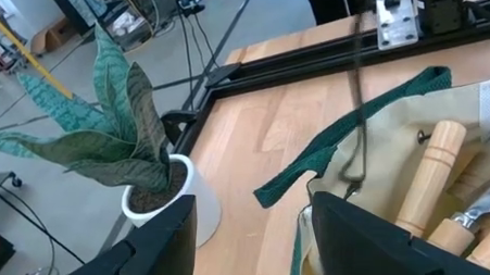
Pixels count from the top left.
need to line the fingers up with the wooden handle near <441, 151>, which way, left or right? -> right
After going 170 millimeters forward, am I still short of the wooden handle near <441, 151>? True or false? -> false
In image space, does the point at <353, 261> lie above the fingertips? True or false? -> false
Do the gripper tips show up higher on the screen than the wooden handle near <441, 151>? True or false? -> false
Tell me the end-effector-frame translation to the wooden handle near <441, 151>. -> 122 millimeters to the right, 20 millimeters down, 98 millimeters forward
